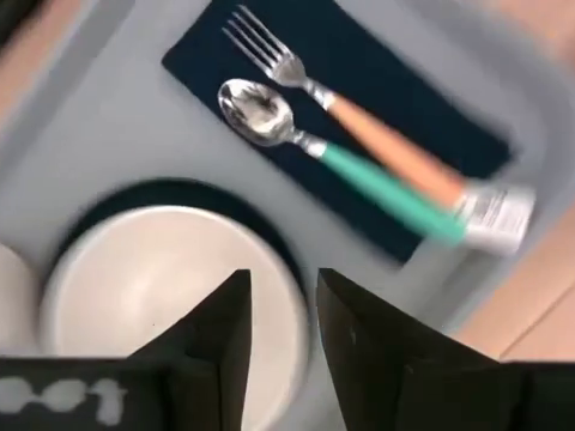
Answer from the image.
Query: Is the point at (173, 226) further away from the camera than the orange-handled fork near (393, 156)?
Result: No.
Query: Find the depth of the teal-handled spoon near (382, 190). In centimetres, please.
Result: 28.4 centimetres.
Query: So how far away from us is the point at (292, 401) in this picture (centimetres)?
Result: 30.8 centimetres.
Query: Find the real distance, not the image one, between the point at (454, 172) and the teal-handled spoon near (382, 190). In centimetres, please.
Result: 5.3 centimetres.
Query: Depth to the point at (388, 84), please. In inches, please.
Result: 11.5 inches.
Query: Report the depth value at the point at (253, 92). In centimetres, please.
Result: 29.5 centimetres.
